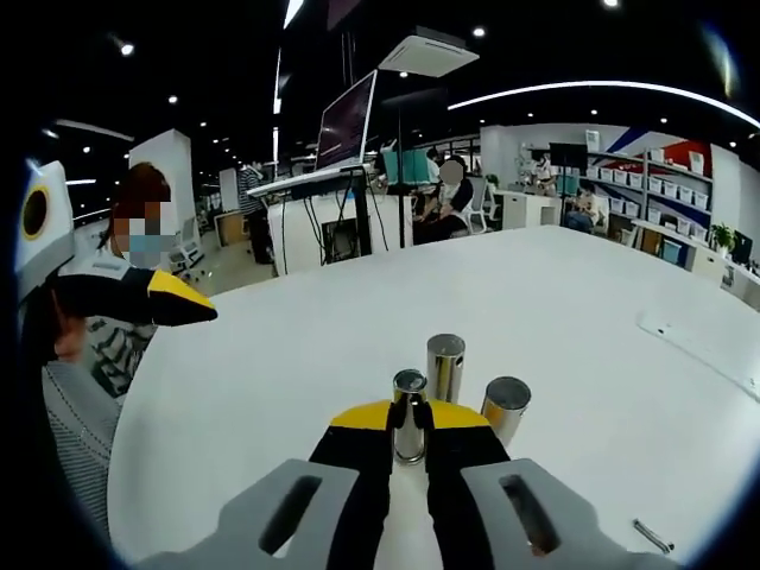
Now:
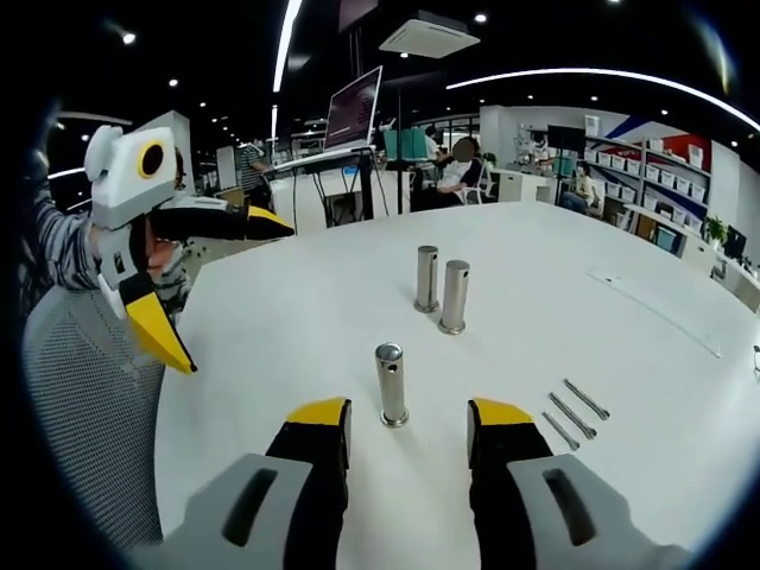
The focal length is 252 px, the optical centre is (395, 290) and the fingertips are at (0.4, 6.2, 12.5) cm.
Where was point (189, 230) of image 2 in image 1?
[90, 307]
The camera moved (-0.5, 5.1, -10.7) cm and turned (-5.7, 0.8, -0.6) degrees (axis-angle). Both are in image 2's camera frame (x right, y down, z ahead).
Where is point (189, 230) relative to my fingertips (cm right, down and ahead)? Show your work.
In image 1: (90, 307)
Lens distortion: too large to triangulate
Estimated depth ≈ 15.8 cm
Right of the camera ≈ -17.8 cm
Down from the camera ≈ -5.1 cm
Offset = (right, down, depth) − fingertips = (-17.8, -5.1, 15.8) − (0.4, 6.2, 12.5) = (-18.2, -11.3, 3.3) cm
If I closed now, would that point be between the fingertips? no
